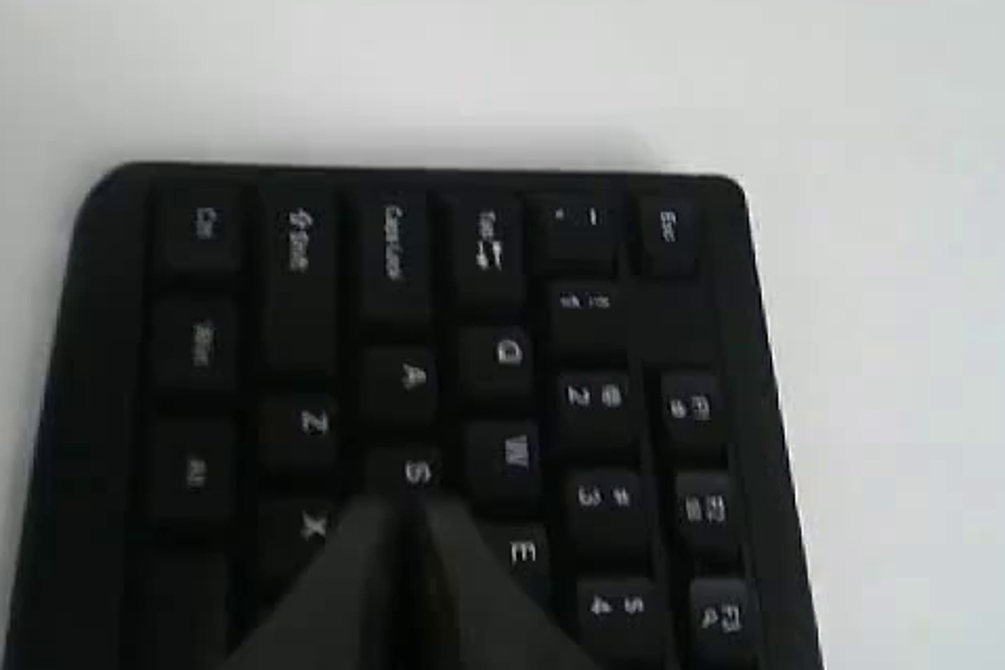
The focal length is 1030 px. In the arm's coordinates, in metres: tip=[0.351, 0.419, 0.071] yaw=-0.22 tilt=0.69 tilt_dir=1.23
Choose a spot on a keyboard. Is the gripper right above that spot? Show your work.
Keyboard: at (540, 345)
Going straight down, the gripper lands at: (346, 648)
Gap right in the image ≈ 0.035 m
Gap up in the image ≈ 0.057 m
Image right, in the arm's axes = (cos(yaw), sin(yaw)) = (cos(-0.22), sin(-0.22)) = (0.976, -0.218)
Image up, in the arm's axes = (-sin(yaw), cos(yaw)) = (0.218, 0.976)
Move = gap right × image right + gap up × image up = 0.035 × (0.976, -0.218) + 0.057 × (0.218, 0.976) = (0.047, 0.048) m
Goal = tip + move = (0.351, 0.419) + (0.047, 0.048) = (0.398, 0.467) m
Distance to move = √(0.047² + 0.048²) = 0.067 m
Lined up (within 0.02 m)? 0.067 ≥ 0.02, so no
